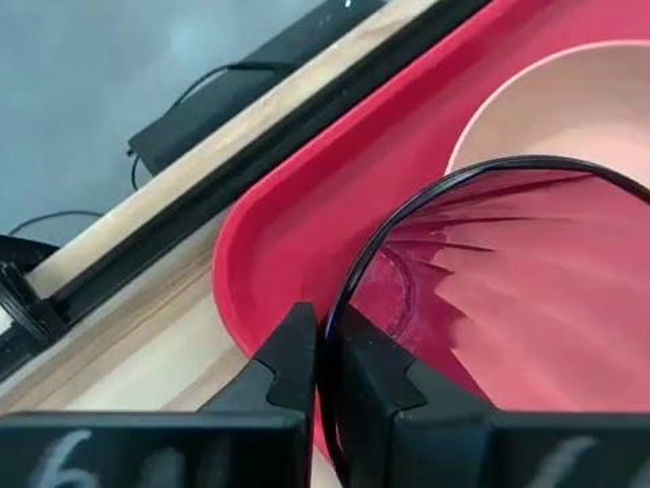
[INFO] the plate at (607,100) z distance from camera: 12.0 inches
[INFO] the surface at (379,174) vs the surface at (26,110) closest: the surface at (379,174)
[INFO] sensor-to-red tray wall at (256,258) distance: 11.1 inches
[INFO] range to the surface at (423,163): 11.9 inches
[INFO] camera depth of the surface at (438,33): 11.8 inches
